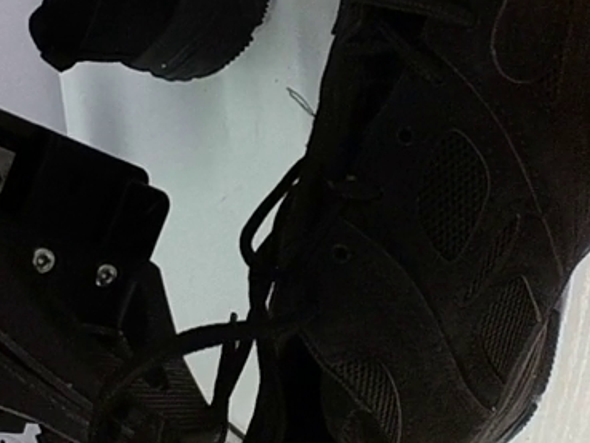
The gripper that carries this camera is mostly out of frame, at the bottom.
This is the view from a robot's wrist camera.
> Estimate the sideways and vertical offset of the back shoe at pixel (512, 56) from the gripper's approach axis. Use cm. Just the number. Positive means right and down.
5.5, -5.6
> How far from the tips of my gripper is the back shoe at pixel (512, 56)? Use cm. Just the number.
9.4
